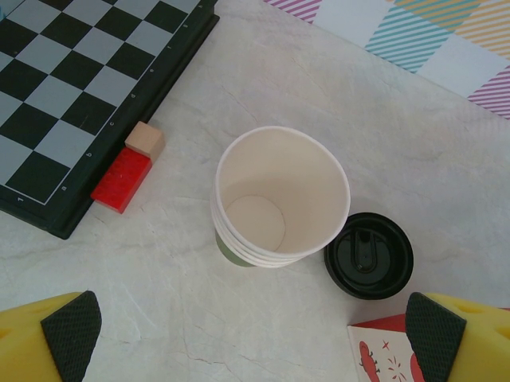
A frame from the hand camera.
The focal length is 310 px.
**Which direction on screen, down or up, brings the chessboard @ (x=72, y=104) to the loose black lid @ (x=368, y=256)?**
down

**Say the loose black lid @ (x=368, y=256) slides left. Does it end up farther from the gripper?**
nope

**Is moving left what the chessboard @ (x=72, y=104) must do to come in line with the stationary gripper?**
nope

**If we drive the gripper forward 40 cm, do the fingertips go past the point where they'd be even with the chessboard @ (x=72, y=104)?**
yep

